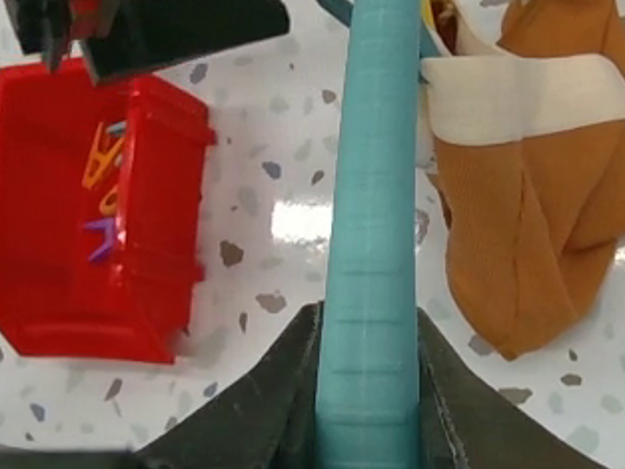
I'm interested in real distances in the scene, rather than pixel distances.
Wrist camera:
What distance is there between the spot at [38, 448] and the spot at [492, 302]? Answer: About 336 millimetres.
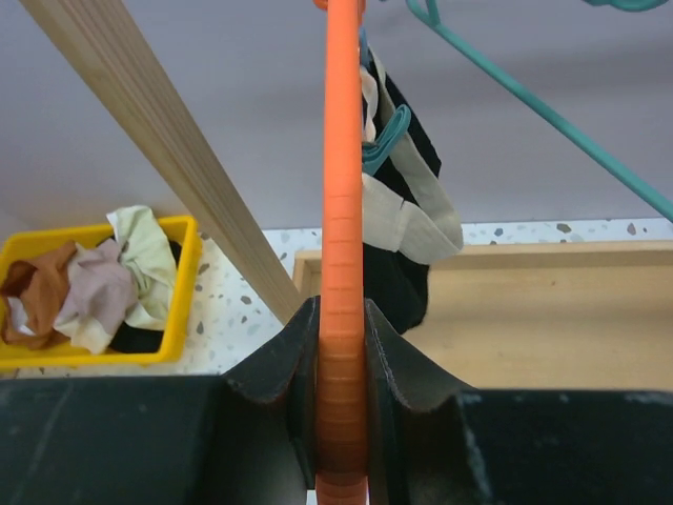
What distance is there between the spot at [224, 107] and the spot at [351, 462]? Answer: About 485 millimetres.
